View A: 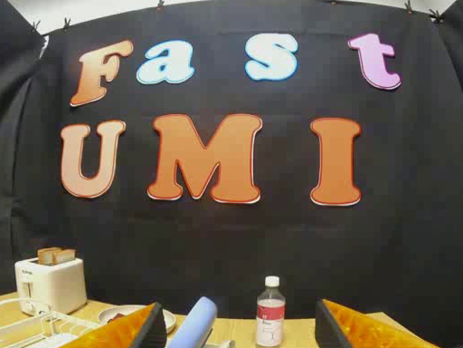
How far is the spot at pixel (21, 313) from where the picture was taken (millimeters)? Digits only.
512
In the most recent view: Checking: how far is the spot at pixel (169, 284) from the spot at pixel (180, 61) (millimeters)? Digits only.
851
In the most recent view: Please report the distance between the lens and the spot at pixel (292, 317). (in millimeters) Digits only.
752
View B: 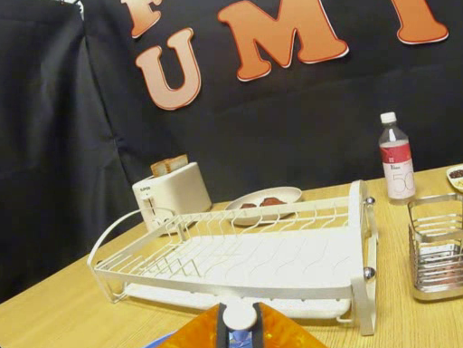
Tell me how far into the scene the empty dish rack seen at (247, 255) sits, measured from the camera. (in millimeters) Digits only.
450
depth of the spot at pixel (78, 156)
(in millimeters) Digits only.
1050
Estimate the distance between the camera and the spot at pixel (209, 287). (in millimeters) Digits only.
268
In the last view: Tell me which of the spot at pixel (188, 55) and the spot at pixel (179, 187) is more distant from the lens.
spot at pixel (188, 55)
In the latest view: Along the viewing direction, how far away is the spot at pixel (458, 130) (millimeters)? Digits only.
610
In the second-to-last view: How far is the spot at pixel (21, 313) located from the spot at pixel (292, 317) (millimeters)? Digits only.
742
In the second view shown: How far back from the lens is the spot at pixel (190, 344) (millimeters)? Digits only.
99
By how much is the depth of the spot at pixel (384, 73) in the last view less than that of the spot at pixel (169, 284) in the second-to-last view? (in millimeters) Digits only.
149
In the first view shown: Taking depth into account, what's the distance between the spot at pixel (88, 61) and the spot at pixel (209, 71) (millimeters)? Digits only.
542
